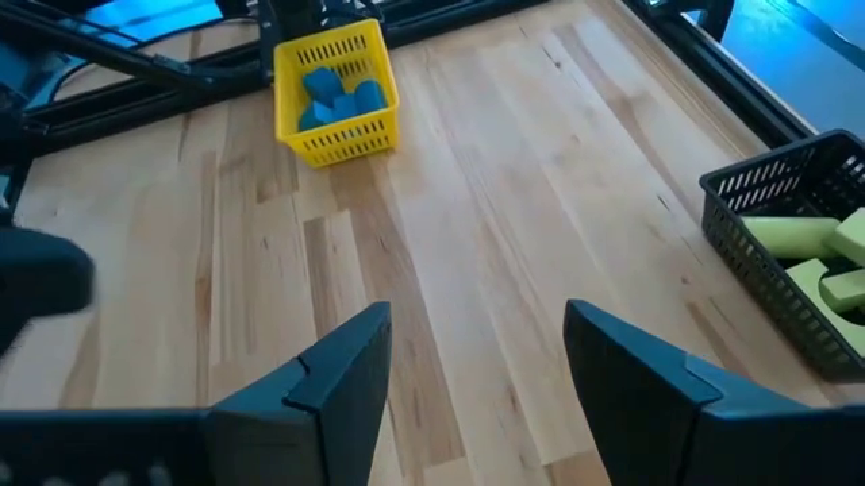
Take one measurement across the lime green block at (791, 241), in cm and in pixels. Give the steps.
Physical size ≈ 2.8 cm
Opposite edges: (791, 218), (791, 257)
Size in the image = 257 - 218 = 39 px
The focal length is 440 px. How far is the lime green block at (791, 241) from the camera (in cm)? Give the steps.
Distance from the camera = focal length · physical size / size in the image = 440 · 2.8 / 39 = 31.6 cm
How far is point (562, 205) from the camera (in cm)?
37.5
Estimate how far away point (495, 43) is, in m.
0.509
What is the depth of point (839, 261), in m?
0.288
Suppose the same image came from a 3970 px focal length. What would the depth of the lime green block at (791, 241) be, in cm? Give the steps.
Distance from the camera = focal length · physical size / size in the image = 3970 · 2.8 / 39 = 285.0 cm
